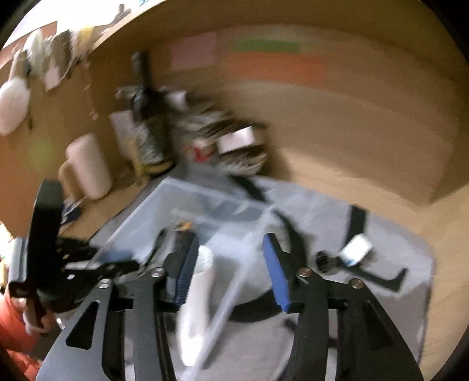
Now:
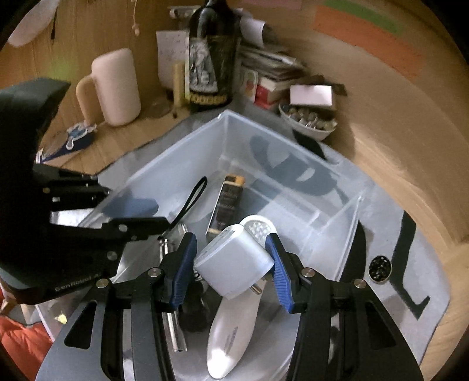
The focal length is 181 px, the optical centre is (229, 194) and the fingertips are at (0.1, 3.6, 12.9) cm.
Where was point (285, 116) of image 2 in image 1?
[220, 164]
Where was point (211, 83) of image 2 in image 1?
[157, 154]
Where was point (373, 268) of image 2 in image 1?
[319, 263]
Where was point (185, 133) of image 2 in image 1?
[142, 199]
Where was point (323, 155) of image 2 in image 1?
[255, 188]
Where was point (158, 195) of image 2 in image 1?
[133, 245]
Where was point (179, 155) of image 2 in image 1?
[141, 216]
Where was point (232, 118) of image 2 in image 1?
[169, 184]
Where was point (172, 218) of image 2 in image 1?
[145, 260]
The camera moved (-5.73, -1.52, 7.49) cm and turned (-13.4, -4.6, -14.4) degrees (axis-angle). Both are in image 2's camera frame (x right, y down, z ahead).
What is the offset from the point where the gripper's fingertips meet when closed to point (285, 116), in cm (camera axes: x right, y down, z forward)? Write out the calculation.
Match in image 1: (220, 164)
Lens distortion: too large to triangulate
Depth by eye ~ 26.8 cm
Right of the camera ~ 9.1 cm
Down from the camera ~ -12.8 cm
Offset = (right, down, depth) - fingertips = (9.1, -12.8, 26.8) - (0.1, 3.6, 12.9) = (9.0, -16.4, 13.9) cm
If I closed now, would that point be between the fingertips? no
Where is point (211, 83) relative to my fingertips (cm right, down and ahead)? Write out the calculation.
Match in image 1: (157, 154)
Lens distortion: too large to triangulate
Depth by eye ~ 23.0 cm
Right of the camera ~ -2.8 cm
Down from the camera ~ -16.4 cm
Offset = (right, down, depth) - fingertips = (-2.8, -16.4, 23.0) - (0.1, 3.6, 12.9) = (-2.9, -20.0, 10.1) cm
If I closed now, would that point be between the fingertips? no
